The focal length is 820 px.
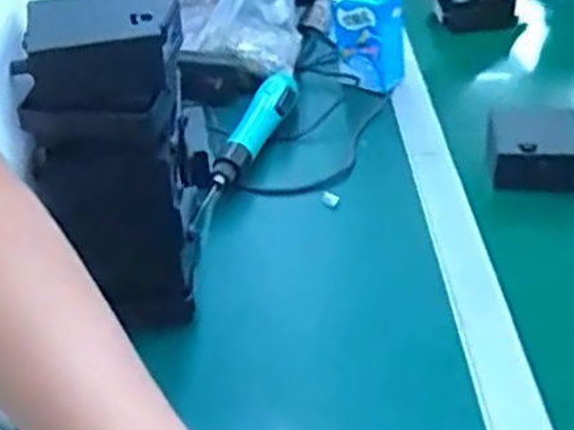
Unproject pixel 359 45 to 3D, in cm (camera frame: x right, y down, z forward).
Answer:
(8.1, -19.1, 92.2)

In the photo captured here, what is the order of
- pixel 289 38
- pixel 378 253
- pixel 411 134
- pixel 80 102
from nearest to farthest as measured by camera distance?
pixel 80 102 < pixel 378 253 < pixel 411 134 < pixel 289 38

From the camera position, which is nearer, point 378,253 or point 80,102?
point 80,102

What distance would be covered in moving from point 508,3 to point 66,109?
0.70 m

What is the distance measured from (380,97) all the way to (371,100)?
11mm

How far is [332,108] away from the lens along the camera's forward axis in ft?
3.09

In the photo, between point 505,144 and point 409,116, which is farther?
point 409,116

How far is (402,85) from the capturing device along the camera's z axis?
95.0 cm

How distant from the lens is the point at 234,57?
0.92 meters

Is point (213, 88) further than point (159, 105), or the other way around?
point (213, 88)

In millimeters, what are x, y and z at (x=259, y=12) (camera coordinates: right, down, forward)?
(-33, -244, 981)

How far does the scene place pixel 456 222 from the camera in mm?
737

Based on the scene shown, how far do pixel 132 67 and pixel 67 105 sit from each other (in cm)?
4.9

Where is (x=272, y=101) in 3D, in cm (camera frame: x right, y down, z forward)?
(-1.5, -11.8, 85.2)

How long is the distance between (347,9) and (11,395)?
65.7 centimetres

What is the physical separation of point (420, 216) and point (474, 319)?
0.402 ft

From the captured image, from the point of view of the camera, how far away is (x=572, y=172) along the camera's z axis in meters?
0.78

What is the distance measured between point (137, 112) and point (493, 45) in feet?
2.25

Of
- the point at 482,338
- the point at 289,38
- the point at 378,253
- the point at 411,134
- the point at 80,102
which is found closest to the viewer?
the point at 80,102

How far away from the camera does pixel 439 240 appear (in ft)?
2.37

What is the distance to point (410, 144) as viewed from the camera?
878 mm

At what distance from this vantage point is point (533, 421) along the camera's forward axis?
578 mm

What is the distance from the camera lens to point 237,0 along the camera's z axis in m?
0.96
